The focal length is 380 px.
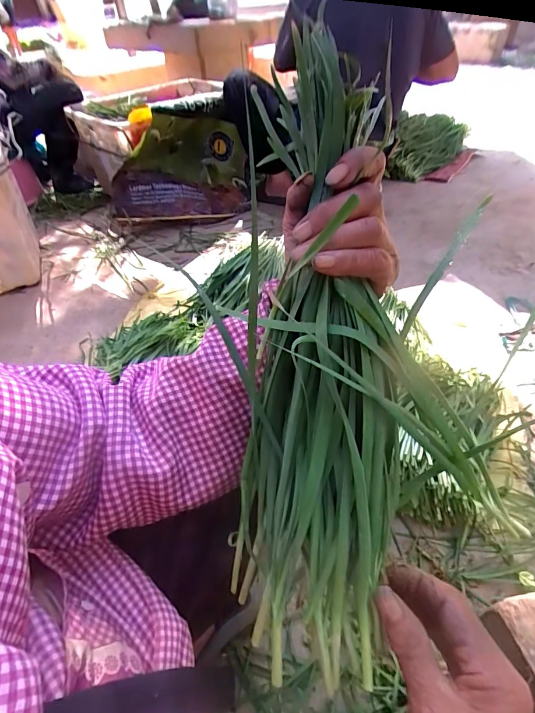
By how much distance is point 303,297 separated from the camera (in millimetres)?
244

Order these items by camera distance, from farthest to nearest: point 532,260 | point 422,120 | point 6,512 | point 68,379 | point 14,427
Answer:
point 422,120
point 532,260
point 68,379
point 14,427
point 6,512

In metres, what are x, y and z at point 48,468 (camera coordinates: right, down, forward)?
(-0.139, 0.071, 0.241)

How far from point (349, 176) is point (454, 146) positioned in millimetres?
2202

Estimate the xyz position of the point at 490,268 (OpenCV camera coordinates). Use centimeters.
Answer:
(72.1, -28.3, 122.1)

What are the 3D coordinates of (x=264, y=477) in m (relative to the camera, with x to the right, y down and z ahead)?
(-0.002, 0.083, 0.261)

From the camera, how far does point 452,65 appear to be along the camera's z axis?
1.348 meters

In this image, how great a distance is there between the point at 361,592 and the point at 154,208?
1.512m

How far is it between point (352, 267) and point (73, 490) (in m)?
0.231

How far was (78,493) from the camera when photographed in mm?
261

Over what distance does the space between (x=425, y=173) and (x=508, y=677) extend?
6.884 ft

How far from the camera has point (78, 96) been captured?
128.7cm

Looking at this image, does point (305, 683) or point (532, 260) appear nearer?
point (305, 683)

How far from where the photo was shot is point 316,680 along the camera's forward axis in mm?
509

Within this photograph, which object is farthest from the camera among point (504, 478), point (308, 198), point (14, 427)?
point (504, 478)

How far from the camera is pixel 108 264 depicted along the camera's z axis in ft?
4.290

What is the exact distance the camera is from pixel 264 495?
0.860ft

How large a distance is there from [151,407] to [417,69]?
4.905ft

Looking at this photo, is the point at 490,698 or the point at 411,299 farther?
the point at 411,299

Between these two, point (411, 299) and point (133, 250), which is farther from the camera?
point (133, 250)

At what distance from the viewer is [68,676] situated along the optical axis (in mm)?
203

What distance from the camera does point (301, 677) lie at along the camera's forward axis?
512mm

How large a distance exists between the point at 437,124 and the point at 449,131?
2.73 inches
